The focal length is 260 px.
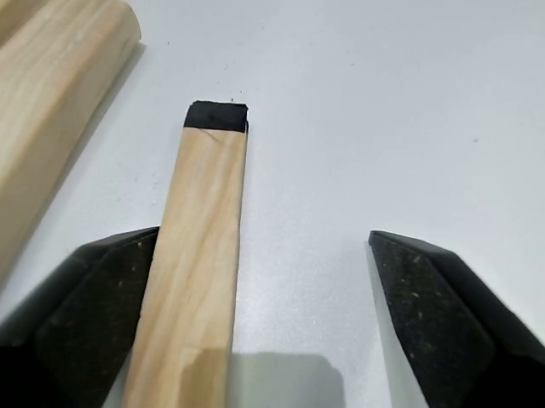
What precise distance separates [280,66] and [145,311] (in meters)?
0.127

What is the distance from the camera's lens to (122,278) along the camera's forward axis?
0.232 feet

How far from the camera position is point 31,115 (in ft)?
0.308

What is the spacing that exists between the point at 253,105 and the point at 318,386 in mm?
119

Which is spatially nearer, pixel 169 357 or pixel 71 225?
pixel 169 357

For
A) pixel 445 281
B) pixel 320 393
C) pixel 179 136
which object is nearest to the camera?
pixel 445 281

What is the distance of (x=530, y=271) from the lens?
0.101 metres

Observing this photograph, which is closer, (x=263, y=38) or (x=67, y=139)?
(x=67, y=139)

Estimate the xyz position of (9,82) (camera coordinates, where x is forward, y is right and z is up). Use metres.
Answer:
(0.099, -0.103, 0.054)

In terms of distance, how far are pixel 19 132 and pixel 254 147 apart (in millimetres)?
86

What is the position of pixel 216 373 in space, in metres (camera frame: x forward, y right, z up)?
(0.071, -0.015, -0.043)

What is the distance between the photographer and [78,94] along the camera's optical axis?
10.6 cm

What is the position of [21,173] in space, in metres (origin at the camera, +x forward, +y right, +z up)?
(0.090, -0.087, 0.016)

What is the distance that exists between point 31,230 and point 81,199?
0.066 ft

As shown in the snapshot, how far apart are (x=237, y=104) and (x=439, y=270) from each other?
0.093 metres

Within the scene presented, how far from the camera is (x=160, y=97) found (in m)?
0.124

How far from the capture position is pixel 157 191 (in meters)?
0.108

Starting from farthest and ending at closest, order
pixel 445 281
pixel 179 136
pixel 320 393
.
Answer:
pixel 179 136 > pixel 320 393 > pixel 445 281

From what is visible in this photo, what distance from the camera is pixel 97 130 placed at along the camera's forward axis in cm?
11.7

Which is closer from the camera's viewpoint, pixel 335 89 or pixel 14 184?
pixel 14 184

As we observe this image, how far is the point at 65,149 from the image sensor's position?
0.105 metres

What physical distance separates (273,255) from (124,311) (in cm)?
5.2

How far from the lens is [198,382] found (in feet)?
0.230
